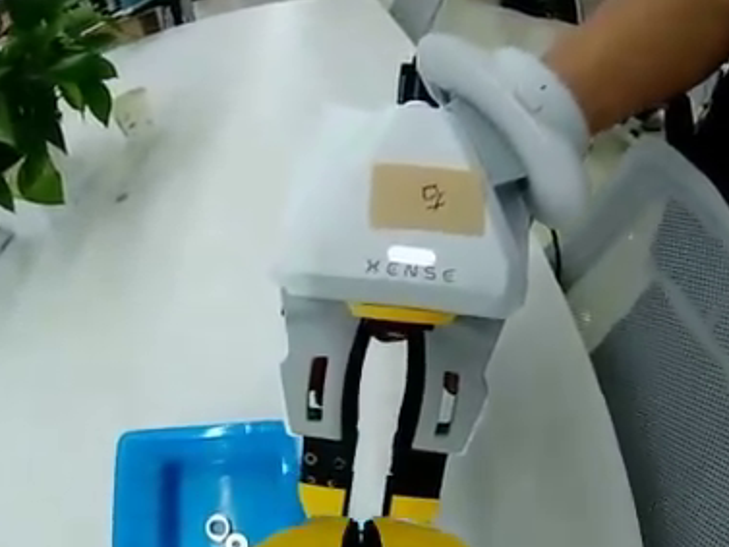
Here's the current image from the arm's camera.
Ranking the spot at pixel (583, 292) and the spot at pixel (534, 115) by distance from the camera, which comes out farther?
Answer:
the spot at pixel (583, 292)
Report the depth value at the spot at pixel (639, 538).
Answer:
19.8 centimeters
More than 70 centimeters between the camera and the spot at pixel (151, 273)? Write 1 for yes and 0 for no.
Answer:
0
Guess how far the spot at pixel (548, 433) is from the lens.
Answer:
26.1 centimeters
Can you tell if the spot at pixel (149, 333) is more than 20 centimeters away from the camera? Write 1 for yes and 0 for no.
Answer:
1
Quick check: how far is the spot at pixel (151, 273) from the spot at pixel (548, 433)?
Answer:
39.4 centimeters
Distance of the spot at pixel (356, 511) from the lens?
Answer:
23.3 centimeters
